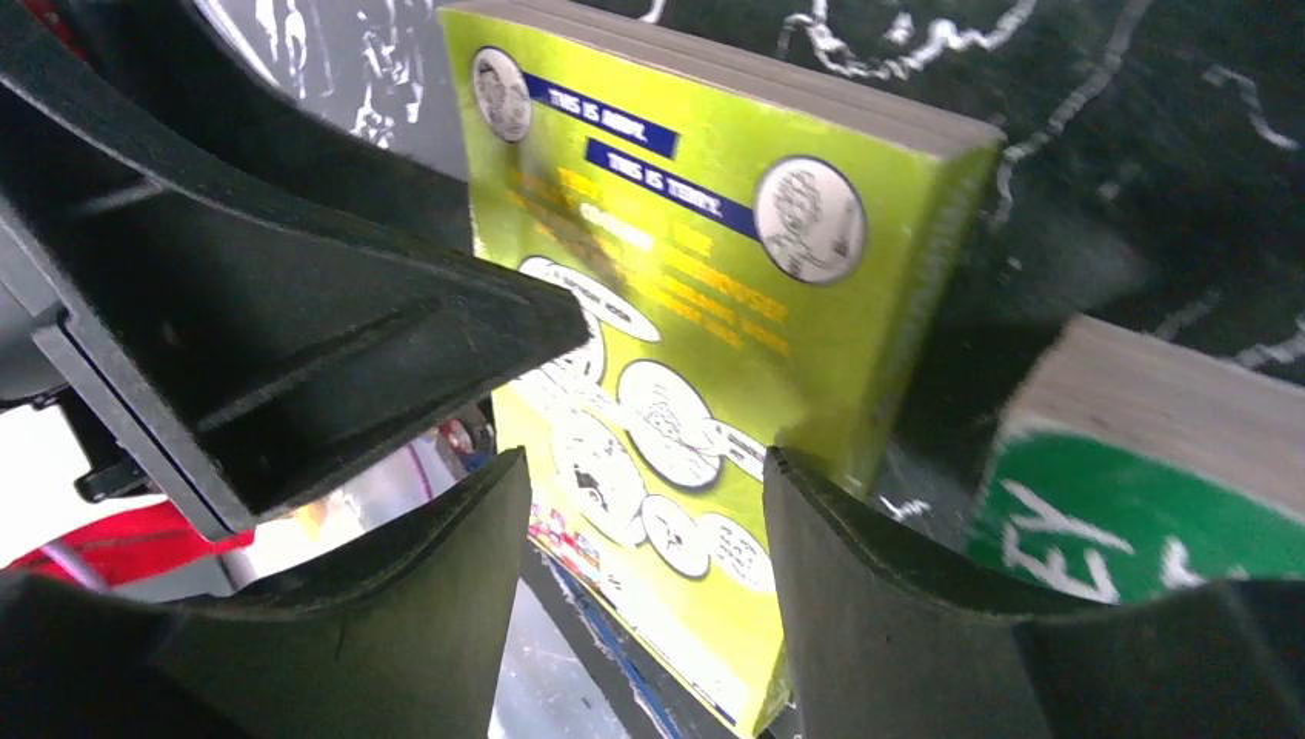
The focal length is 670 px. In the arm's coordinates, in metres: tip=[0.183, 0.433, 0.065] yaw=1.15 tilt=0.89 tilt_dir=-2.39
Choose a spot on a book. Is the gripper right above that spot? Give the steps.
Book: at (740, 207)
Going straight down, the gripper lands at: (700, 410)
Gap right in the picture ≈ 0.011 m
Gap up in the picture ≈ 0.054 m
Picture right, in the arm's axes = (cos(yaw), sin(yaw)) = (cos(1.15), sin(1.15)) = (0.408, 0.913)
Picture up, in the arm's axes = (-sin(yaw), cos(yaw)) = (-0.913, 0.408)
Move = gap right * picture right + gap up * picture up = 0.011 * (0.408, 0.913) + 0.054 * (-0.913, 0.408) = (-0.045, 0.032) m
Goal = tip + move = (0.183, 0.433) + (-0.045, 0.032) = (0.138, 0.465) m
Distance to move = sqrt((-0.045)^2 + 0.032^2) = 0.055 m
Lined up (within 0.02 m)? 0.055 >= 0.02, so no
